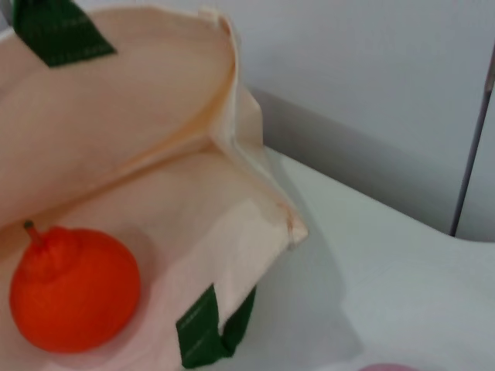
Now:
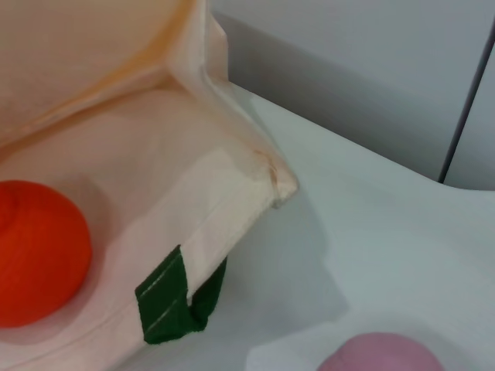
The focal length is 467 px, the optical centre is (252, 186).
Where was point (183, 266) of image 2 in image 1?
[216, 301]
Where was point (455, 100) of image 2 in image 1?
[458, 162]
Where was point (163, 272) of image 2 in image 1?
[199, 306]
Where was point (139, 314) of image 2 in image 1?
[178, 344]
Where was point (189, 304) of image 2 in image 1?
[220, 334]
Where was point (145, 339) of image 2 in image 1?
[182, 364]
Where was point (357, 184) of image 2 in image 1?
[372, 235]
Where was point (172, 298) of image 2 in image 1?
[206, 329]
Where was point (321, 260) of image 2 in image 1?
[338, 302]
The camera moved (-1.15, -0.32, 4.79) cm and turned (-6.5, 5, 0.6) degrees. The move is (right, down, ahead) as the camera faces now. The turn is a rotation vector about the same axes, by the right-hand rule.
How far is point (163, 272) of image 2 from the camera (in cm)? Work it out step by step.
Same point in image 1: (199, 306)
Lens distortion: small
Corrected for the turn = (199, 306) rotated by (6.5, -5, -0.6) degrees = (160, 253)
Parallax in y = 253 - 272 = -19 px
Pixels from centre = 253 - 186 = 67 px
Depth = (focal length * move down - pixels from centre * move ahead) / parallax = (467 * (-0.32) - 67 * 4.79) / (-19) = (-149.44 - 320.93) / (-19) = -470.37 / (-19) = 24.8 cm
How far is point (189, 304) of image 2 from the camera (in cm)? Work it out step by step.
Same point in image 1: (220, 334)
Lens distortion: small
Corrected for the turn = (220, 334) rotated by (6.5, -5, -0.6) degrees = (181, 279)
Parallax in y = 279 - 304 = -25 px
Pixels from centre = 279 - 186 = 93 px
Depth = (focal length * move down - pixels from centre * move ahead) / parallax = (467 * (-0.32) - 93 * 4.79) / (-25) = (-149.44 - 445.47) / (-25) = -594.91 / (-25) = 23.8 cm
